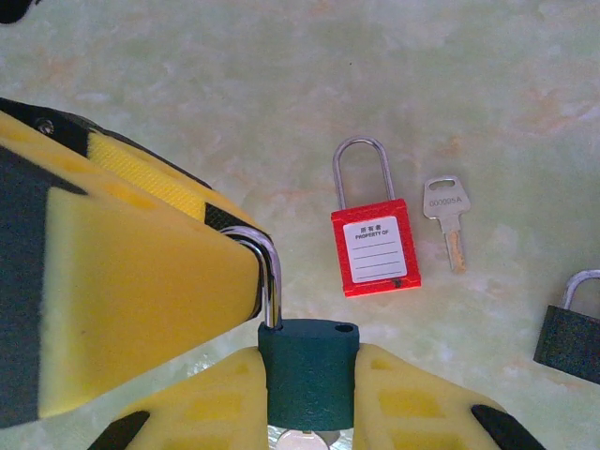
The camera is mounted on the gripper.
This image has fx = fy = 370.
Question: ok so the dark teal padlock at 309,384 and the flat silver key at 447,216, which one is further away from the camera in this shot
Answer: The flat silver key.

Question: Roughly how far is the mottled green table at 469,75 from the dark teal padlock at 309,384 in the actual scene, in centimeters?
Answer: Roughly 19.2 cm.

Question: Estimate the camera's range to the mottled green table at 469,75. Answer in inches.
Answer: Roughly 8.0 in.

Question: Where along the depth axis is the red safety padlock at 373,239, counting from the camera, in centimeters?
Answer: Roughly 18.5 cm.

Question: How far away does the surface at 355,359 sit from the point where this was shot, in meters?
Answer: Roughly 0.086 m.

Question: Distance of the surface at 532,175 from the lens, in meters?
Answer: Roughly 0.188 m.

